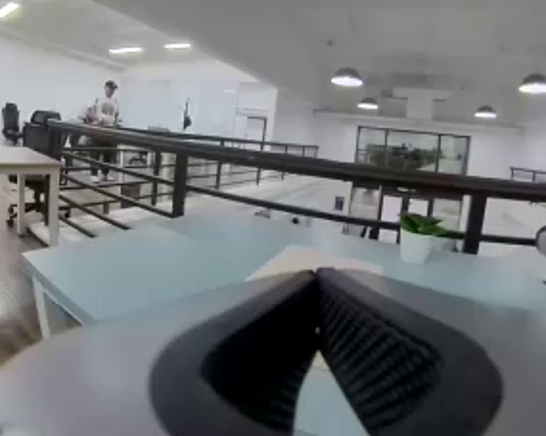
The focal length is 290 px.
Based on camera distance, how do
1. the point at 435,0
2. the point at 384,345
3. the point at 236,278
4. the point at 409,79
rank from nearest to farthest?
the point at 384,345 < the point at 236,278 < the point at 435,0 < the point at 409,79

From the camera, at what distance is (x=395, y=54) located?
4194 millimetres

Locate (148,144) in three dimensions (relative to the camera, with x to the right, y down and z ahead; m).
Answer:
(-0.691, -0.374, 1.499)

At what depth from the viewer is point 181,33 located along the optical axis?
2.677 m

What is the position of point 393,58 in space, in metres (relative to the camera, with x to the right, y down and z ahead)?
(2.201, -2.818, 4.359)

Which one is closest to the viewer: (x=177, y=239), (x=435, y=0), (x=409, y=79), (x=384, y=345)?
(x=384, y=345)

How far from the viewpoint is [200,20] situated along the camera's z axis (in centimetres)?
272.2

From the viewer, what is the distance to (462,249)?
99.2 centimetres

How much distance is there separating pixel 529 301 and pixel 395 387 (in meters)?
0.775

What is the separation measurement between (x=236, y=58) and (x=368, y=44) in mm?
2367

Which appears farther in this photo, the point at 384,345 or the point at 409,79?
the point at 409,79

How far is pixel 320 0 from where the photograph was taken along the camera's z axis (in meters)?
3.116

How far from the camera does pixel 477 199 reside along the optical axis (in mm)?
929

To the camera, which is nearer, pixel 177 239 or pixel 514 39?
pixel 177 239

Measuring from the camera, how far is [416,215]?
2.604 feet

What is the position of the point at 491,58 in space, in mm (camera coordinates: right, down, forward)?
(3668, -2451, 3471)

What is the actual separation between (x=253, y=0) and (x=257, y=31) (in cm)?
48.4

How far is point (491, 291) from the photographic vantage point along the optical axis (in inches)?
24.87

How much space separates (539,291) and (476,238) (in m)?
0.390

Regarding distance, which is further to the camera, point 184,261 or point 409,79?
point 409,79

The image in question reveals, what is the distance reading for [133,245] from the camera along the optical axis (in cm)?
77.5

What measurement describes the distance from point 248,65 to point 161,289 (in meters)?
3.932

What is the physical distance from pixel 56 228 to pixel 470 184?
7.698ft
